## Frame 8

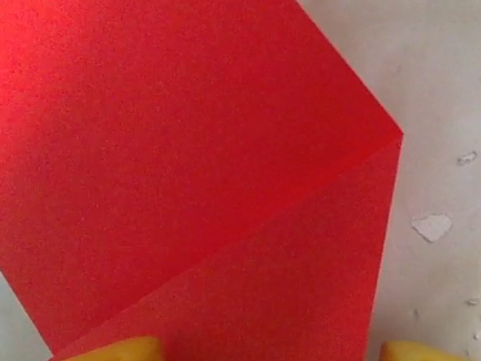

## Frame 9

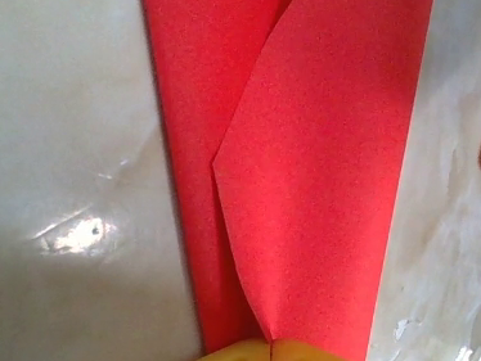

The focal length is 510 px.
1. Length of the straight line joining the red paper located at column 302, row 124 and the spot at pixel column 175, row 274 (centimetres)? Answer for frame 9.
3.7 cm
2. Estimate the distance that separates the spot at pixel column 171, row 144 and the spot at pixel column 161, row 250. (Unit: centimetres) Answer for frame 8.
2.3 cm
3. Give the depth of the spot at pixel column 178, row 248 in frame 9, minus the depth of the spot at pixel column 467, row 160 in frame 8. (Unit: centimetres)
-2.6 cm
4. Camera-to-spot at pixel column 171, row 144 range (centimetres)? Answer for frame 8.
10.6 cm
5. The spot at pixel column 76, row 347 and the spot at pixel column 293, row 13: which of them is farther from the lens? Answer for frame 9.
the spot at pixel column 293, row 13
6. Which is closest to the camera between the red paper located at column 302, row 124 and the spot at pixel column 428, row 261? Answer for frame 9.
the red paper located at column 302, row 124
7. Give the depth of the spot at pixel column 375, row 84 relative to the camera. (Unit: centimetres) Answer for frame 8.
11.3 cm
